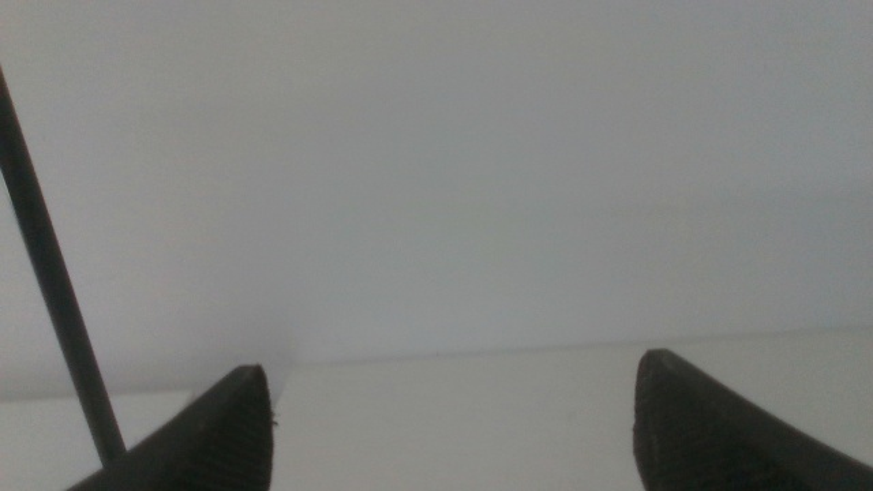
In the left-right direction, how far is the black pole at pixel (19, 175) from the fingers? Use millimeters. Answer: Left by 230 millimeters.
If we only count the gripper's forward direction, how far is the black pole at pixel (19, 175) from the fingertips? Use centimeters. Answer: 23.1 centimeters.
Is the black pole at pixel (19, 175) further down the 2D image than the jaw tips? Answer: No.
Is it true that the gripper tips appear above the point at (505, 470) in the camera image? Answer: Yes.
